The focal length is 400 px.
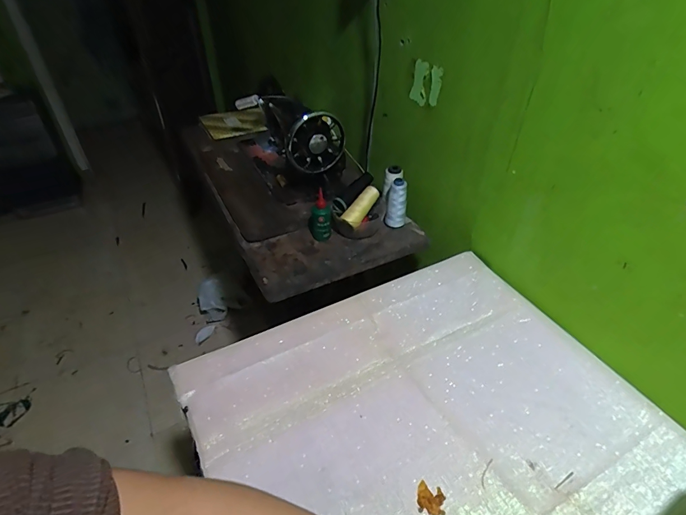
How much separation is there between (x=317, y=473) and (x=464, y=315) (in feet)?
1.18

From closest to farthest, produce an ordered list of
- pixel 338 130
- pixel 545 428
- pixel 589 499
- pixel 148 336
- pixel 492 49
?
pixel 589 499
pixel 545 428
pixel 492 49
pixel 338 130
pixel 148 336

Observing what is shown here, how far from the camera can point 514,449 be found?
1.783ft

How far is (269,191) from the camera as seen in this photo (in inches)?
38.30

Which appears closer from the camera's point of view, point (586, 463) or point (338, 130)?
point (586, 463)

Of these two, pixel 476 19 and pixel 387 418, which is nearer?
pixel 387 418

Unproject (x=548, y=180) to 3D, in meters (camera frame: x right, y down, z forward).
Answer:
(0.323, -0.120, 0.634)

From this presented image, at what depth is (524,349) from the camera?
664mm

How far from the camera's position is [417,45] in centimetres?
80.6

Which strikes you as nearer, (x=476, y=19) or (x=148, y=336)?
(x=476, y=19)

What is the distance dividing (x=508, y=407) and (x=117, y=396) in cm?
136.9

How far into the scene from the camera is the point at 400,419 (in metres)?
0.58

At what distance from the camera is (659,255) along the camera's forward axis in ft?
1.72

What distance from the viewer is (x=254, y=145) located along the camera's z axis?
1167 mm

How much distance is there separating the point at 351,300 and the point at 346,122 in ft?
1.84

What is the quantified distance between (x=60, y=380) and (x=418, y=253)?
4.492ft

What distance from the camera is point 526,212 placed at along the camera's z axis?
27.30 inches

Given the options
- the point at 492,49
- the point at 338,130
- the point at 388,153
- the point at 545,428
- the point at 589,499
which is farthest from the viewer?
the point at 388,153

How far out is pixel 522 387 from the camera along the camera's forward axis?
0.61m

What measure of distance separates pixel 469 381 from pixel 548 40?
0.50 meters

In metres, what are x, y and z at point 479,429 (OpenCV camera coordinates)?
(0.191, 0.241, 0.565)

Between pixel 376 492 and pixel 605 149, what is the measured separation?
537 mm

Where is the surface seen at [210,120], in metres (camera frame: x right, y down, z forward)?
(-0.416, -0.428, 1.266)
